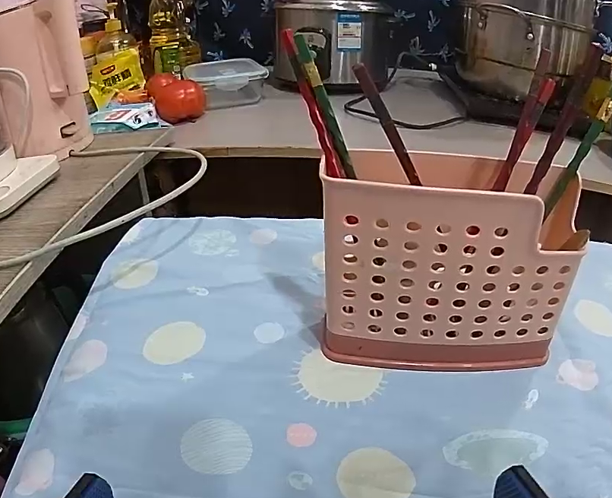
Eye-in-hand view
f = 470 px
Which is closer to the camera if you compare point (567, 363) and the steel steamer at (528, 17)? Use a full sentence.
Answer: Of point (567, 363) and the steel steamer at (528, 17), the camera is closer to point (567, 363).
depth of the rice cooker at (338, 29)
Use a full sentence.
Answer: From where the picture was taken, the rice cooker at (338, 29) is about 825 millimeters away.
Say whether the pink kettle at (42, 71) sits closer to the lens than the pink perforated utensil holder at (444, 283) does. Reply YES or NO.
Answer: NO
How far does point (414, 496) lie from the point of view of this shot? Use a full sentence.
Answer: In this image, the depth of point (414, 496) is roughly 244 millimeters.
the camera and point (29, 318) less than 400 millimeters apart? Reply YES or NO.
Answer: NO
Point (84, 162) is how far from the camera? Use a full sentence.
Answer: The camera is separated from point (84, 162) by 577 millimeters.
